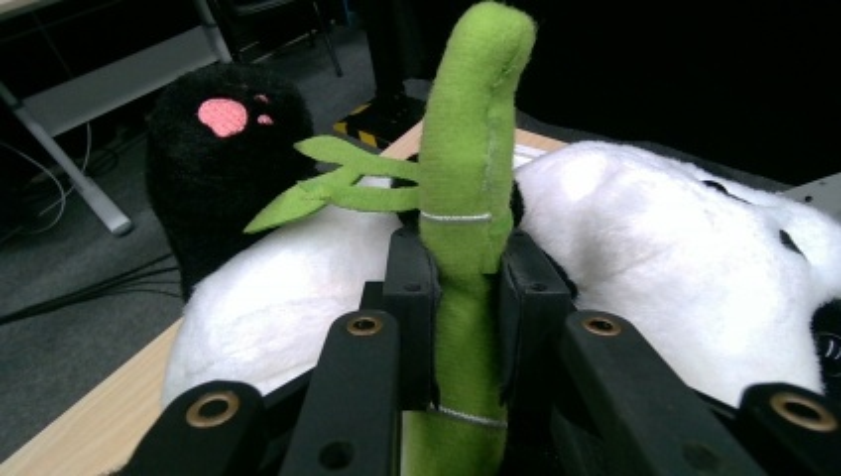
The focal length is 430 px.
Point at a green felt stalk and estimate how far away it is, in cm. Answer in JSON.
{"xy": [453, 447], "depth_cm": 8.7}
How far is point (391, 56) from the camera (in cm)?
161.8
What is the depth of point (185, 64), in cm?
181.3
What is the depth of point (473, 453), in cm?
8.7
